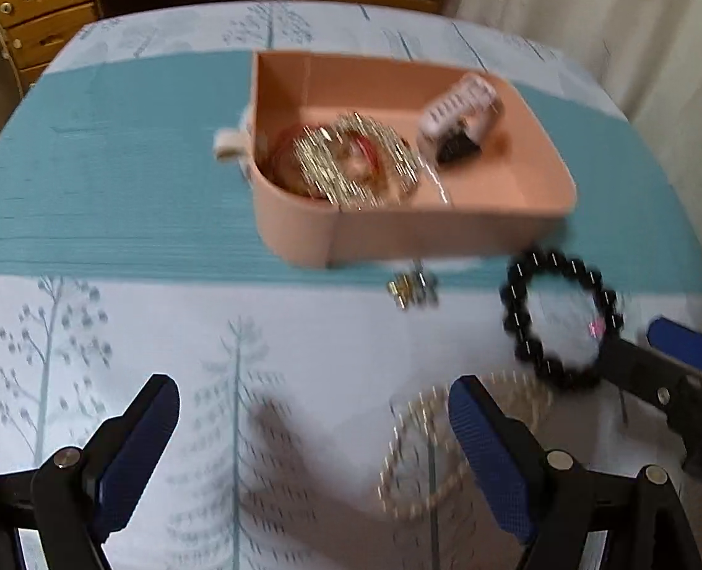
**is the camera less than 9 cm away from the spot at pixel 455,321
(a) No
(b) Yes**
a

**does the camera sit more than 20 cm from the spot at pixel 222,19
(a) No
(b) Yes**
b

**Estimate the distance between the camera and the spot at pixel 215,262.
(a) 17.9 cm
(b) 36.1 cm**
a

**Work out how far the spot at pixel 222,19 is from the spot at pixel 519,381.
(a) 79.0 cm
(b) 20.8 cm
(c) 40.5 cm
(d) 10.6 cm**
c

